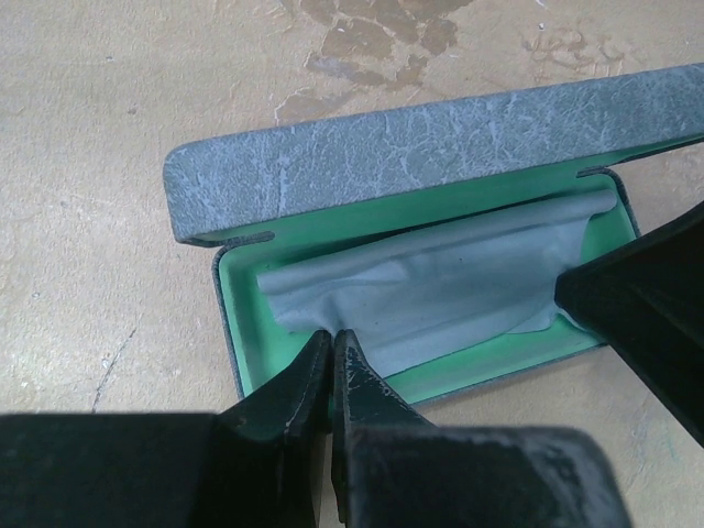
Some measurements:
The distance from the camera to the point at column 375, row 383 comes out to 9.7 centimetres.
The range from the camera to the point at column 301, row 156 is 7.7 centimetres.
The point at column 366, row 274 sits 15.0 centimetres from the camera.
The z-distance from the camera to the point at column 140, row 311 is 14.5 centimetres.
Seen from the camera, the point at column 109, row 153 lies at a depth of 15.2 centimetres.
